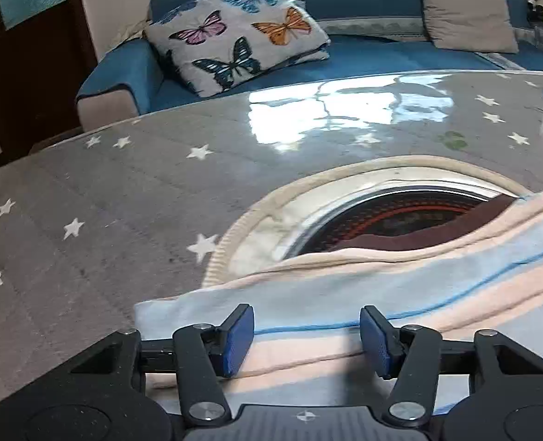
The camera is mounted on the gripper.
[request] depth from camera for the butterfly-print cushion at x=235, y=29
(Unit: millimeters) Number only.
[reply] 1186
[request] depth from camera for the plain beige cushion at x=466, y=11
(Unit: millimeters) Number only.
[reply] 1379
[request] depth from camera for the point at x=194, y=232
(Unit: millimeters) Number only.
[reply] 253
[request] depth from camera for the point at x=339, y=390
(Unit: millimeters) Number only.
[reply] 155
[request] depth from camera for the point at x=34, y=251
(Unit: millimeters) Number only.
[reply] 260
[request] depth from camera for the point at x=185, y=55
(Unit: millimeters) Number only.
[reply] 1178
